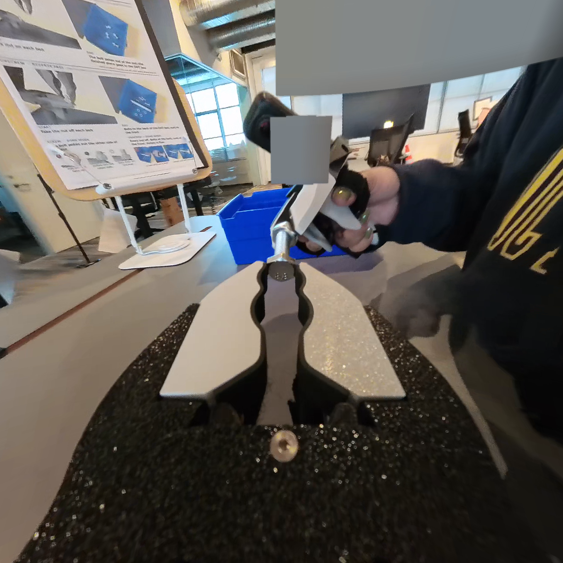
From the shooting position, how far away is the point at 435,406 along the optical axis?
2.40 inches

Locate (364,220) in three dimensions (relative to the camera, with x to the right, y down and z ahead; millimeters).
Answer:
(81, -59, 228)

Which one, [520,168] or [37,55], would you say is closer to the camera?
[520,168]

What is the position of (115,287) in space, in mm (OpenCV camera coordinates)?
(-310, 12, 441)

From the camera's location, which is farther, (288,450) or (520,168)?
(520,168)

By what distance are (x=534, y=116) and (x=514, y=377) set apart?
0.706 feet

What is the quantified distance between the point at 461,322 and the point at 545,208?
0.138 metres

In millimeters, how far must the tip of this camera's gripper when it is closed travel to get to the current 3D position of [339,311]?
61

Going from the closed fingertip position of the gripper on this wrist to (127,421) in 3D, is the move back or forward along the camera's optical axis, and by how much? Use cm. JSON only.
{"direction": "back", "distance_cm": 8.7}

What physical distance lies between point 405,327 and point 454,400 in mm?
222

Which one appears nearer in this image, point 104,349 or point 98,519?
point 98,519

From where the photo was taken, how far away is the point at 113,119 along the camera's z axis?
1.541 feet

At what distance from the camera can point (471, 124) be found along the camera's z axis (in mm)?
3693

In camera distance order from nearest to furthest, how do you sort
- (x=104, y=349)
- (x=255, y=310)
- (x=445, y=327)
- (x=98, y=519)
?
(x=98, y=519)
(x=255, y=310)
(x=445, y=327)
(x=104, y=349)

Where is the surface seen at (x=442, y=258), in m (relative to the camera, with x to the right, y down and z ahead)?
(0.267, -0.038, 0.392)

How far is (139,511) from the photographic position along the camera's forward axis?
0.041m

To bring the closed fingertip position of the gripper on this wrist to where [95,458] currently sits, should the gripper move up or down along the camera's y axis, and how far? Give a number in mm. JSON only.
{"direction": "down", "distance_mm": 47}

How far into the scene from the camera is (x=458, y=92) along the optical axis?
4870 mm

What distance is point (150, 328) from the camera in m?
0.316

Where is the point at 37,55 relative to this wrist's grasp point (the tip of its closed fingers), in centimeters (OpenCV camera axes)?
(-40.9, -36.9, 25.2)

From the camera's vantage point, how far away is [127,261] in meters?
0.547

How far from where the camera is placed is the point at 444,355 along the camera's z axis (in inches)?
8.83

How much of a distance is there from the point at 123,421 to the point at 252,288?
0.061m

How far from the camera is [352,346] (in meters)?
0.077

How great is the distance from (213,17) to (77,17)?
4936 mm

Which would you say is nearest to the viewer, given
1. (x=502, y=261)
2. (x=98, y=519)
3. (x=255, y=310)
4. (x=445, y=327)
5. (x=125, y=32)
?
(x=98, y=519)

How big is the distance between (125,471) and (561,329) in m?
0.208
